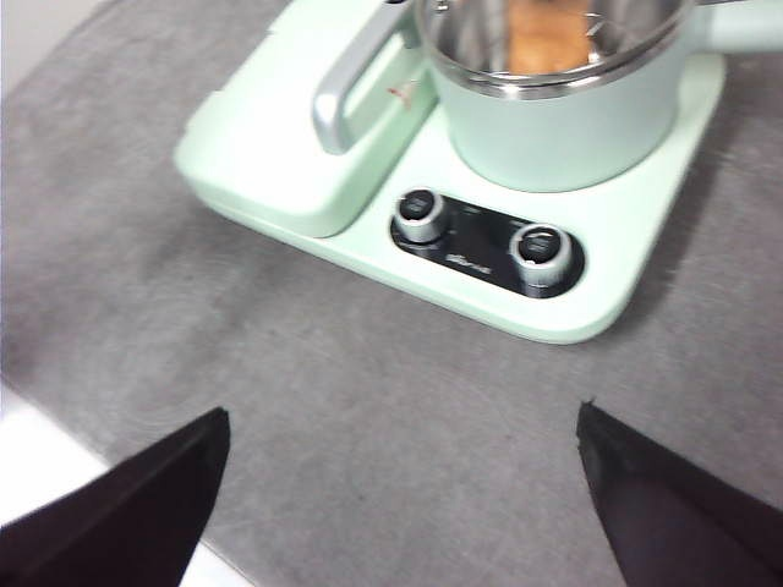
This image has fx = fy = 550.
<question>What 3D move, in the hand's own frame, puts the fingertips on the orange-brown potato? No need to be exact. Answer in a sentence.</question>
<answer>Go 84mm to the right, 93mm up and 246mm forward.</answer>
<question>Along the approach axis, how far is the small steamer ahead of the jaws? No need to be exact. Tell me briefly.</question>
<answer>225mm from the fingertips.</answer>
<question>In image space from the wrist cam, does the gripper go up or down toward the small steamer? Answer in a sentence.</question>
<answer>Shift up.</answer>
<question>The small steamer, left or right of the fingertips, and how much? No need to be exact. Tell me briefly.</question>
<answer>Roughly 92mm to the right for the small steamer.</answer>
